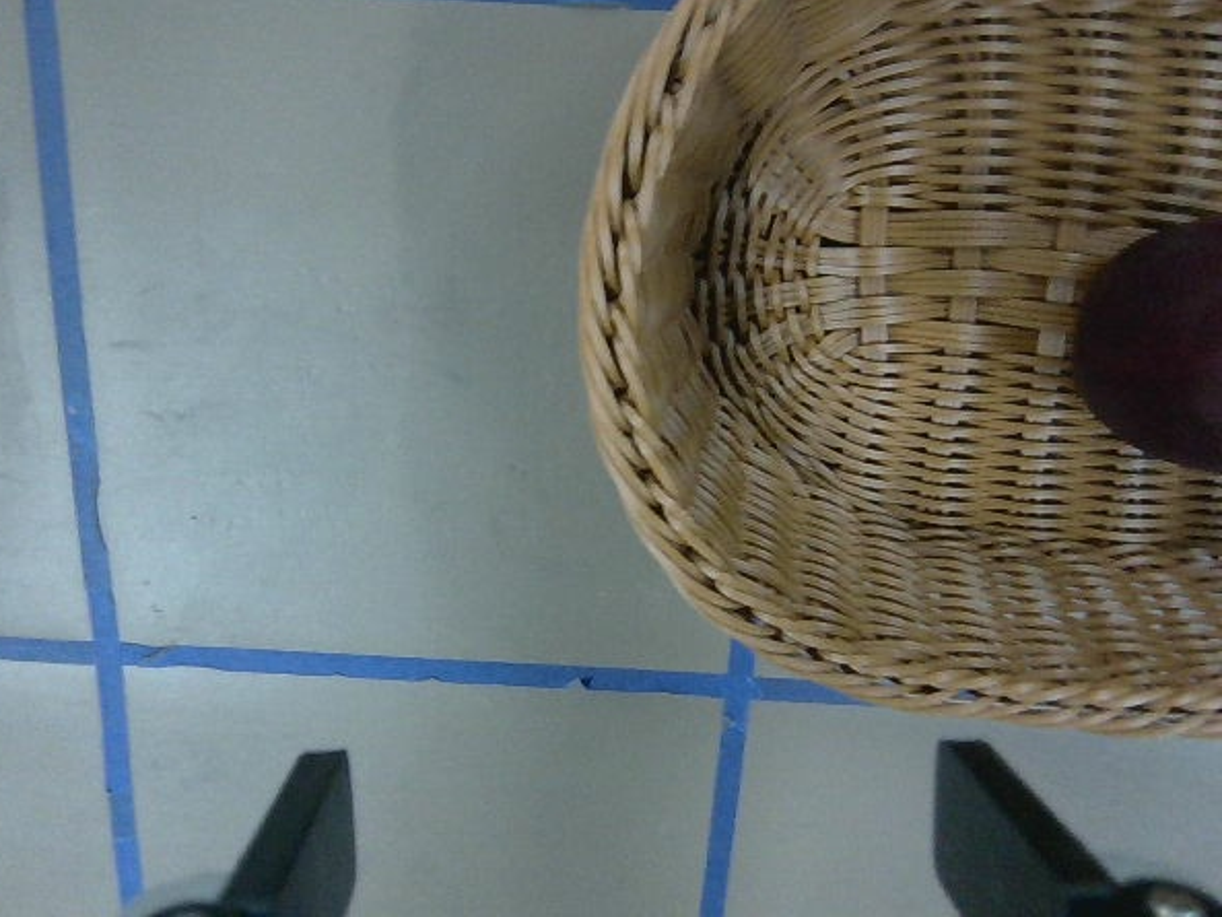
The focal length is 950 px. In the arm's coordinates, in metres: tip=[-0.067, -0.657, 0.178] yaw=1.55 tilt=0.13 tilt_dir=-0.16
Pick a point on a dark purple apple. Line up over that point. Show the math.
Dark purple apple: pixel (1150, 314)
Where the gripper would land: (611, 478)
Offset right in the picture ~ 0.146 m
Offset up in the picture ~ 0.061 m
Picture right, in the arm's axes = (cos(yaw), sin(yaw)) = (cos(1.55), sin(1.55)) = (0.021, 1.000)
Picture up, in the arm's axes = (-sin(yaw), cos(yaw)) = (-1.000, 0.021)
Move = offset right * picture right + offset up * picture up = 0.146 * (0.021, 1.000) + 0.061 * (-1.000, 0.021) = (-0.058, 0.147) m
Target = tip + move = (-0.067, -0.657) + (-0.058, 0.147) = (-0.125, -0.510) m
Length of the move = sqrt((-0.058)**2 + 0.147**2) = 0.158 m
Lined up before the move (within 0.02 m)? 0.158 >= 0.02, so no
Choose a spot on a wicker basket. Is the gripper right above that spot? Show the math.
Wicker basket: pixel (889, 139)
Where the gripper would land: (611, 478)
Offset right in the picture ~ 0.086 m
Offset up in the picture ~ 0.111 m
Picture right, in the arm's axes = (cos(yaw), sin(yaw)) = (cos(1.55), sin(1.55)) = (0.021, 1.000)
Picture up, in the arm's axes = (-sin(yaw), cos(yaw)) = (-1.000, 0.021)
Move = offset right * picture right + offset up * picture up = 0.086 * (0.021, 1.000) + 0.111 * (-1.000, 0.021) = (-0.109, 0.088) m
Target = tip + move = (-0.067, -0.657) + (-0.109, 0.088) = (-0.176, -0.569) m
Length of the move = sqrt((-0.109)**2 + 0.088**2) = 0.140 m
Lined up (within 0.02 m)? 0.140 >= 0.02, so no
